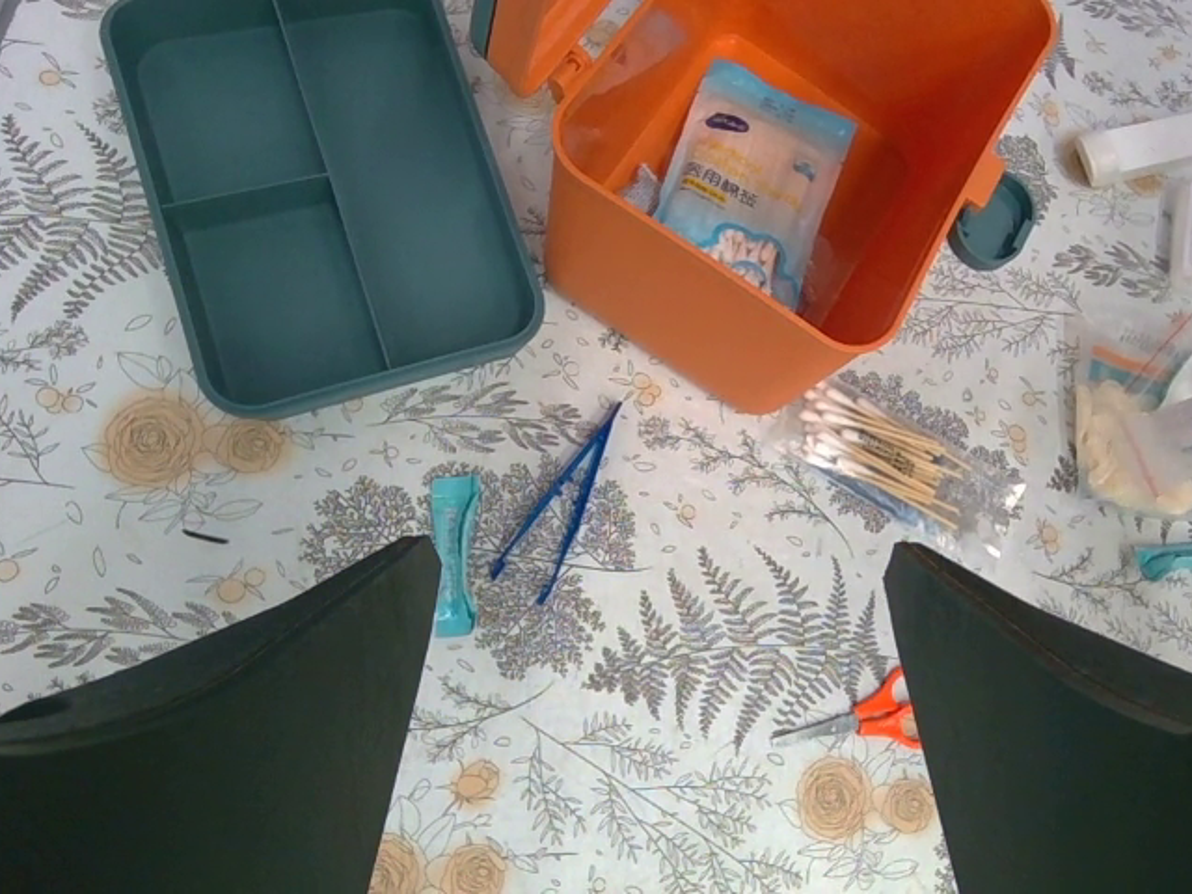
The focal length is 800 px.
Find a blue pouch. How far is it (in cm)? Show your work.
Location: (762, 144)
Edges: (675, 154), (824, 208)
Size in the image = √((824 − 675)² + (208 − 154)²) = 158 px
Actual size ≈ 8.5 cm
Distance from the camera = focal length × actual size ÷ size in the image = 800 × 8.5 ÷ 158 = 43.0 cm
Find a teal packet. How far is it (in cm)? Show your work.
Location: (455, 492)
Edges: (455, 477), (455, 636)
Size in the image = 636 − 477 = 159 px
Actual size ≈ 7.4 cm
Distance from the camera = focal length × actual size ÷ size in the image = 800 × 7.4 ÷ 159 = 37.2 cm
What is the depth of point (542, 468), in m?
0.398
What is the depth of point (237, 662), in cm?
8.7
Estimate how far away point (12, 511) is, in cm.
34.3
